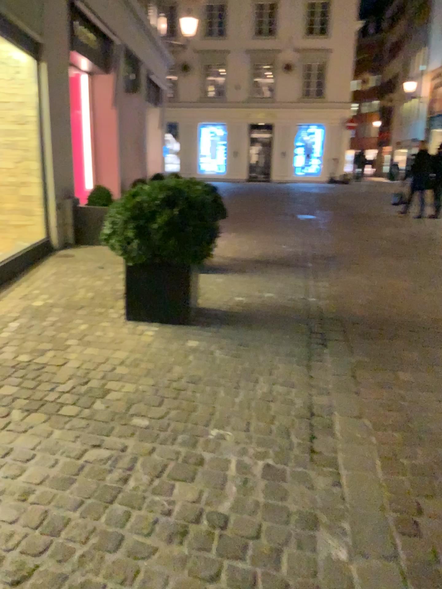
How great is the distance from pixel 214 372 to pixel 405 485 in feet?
4.07

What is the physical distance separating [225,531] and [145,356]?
1499mm

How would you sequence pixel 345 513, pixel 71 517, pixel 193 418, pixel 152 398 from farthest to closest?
pixel 152 398 → pixel 193 418 → pixel 345 513 → pixel 71 517

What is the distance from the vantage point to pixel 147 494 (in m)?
1.81

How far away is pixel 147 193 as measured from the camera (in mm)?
3457

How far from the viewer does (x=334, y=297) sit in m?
4.44

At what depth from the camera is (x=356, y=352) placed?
326 cm

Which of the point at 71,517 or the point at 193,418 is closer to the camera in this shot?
the point at 71,517

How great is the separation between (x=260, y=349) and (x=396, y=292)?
193cm

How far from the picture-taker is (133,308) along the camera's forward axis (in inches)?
143

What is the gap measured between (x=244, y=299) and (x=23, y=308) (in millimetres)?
1812

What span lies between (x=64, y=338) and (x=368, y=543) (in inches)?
89.0

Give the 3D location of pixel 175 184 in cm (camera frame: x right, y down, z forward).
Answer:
(-33, -76, 359)

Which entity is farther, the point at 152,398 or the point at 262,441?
the point at 152,398

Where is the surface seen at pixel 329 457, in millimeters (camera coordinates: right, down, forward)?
(472, 735, 2127)

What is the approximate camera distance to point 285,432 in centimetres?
230

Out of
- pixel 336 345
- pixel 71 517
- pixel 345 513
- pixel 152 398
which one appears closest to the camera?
pixel 71 517

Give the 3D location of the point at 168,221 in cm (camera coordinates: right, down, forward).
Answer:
(-35, -45, 330)

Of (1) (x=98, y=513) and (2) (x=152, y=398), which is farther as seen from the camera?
(2) (x=152, y=398)

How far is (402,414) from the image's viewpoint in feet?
8.20

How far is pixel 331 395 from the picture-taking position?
2676mm

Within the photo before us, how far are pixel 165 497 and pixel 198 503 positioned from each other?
122mm

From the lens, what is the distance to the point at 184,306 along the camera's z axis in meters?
3.58
